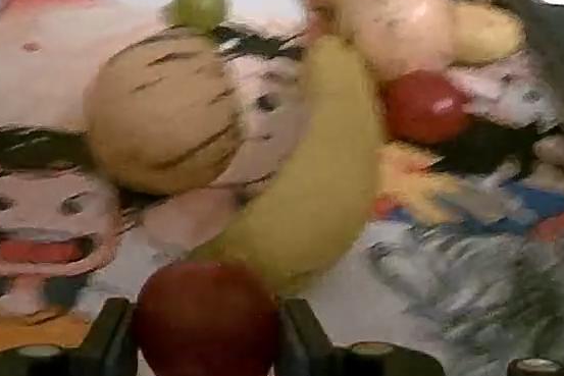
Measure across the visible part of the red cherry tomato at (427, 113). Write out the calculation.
Physical span ≈ 2.9 cm
Edges: (420, 70), (432, 143)
Span in the image = sqrt((432 - 420)^2 + (143 - 70)^2) = 74 px
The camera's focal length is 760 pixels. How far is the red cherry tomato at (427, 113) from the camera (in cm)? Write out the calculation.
Depth = focal length * physical span / span in the image = 760 * 2.9 / 74 = 29.8 cm
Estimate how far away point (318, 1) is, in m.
0.376
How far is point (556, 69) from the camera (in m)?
0.336
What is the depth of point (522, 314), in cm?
21.7
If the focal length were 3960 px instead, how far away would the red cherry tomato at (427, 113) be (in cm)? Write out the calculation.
Depth = focal length * physical span / span in the image = 3960 * 2.9 / 74 = 155.2 cm
